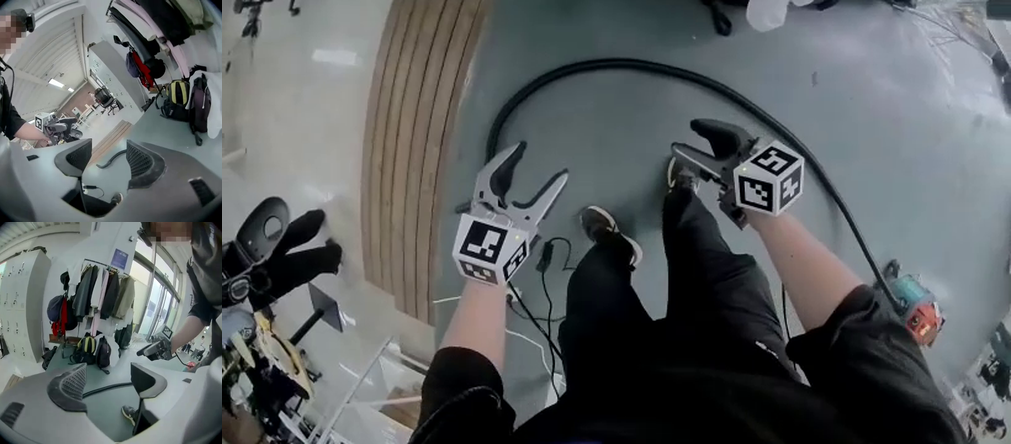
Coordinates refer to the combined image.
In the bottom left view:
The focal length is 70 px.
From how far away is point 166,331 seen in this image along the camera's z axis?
0.838 ft

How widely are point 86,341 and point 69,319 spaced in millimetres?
465

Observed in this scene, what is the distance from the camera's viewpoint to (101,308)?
0.770m

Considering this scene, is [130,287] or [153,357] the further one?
[130,287]

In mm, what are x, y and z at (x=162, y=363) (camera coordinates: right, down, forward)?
(1380, 803, 1401)

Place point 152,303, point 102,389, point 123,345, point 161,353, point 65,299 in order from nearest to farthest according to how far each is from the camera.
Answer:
1. point 161,353
2. point 102,389
3. point 65,299
4. point 123,345
5. point 152,303

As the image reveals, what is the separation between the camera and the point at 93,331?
0.995 metres

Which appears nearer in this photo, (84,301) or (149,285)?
(84,301)

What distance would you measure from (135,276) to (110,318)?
1544mm

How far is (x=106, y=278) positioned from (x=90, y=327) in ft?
2.449

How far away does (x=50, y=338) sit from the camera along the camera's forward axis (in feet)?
3.711

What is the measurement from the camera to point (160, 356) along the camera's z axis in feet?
0.869

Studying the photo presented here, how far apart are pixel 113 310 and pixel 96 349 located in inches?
24.33

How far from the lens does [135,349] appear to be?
178.3cm

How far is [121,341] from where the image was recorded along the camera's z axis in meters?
1.457

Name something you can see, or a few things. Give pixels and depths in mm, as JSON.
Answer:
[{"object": "hose", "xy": [107, 389], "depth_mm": 657}, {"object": "coat rack", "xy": [104, 291], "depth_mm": 719}]

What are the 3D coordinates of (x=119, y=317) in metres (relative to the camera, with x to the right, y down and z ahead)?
(0.111, -0.212, 0.880)

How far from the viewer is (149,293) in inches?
66.87
